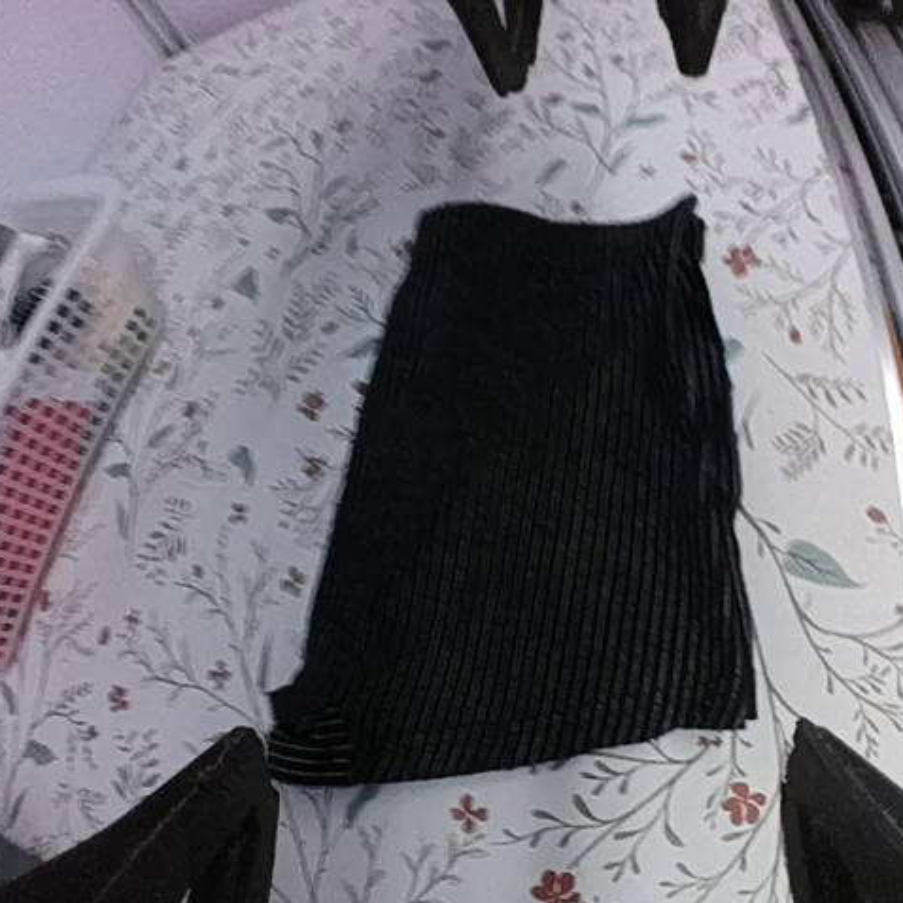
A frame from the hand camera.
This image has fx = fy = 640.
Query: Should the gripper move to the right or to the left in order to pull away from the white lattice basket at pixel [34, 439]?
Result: Right.
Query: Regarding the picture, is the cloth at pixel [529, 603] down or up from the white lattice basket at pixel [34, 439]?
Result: Down.
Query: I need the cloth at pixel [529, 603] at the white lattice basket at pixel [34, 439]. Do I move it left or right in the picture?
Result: Left.
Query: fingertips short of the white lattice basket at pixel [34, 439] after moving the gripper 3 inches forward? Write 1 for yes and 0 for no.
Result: 1
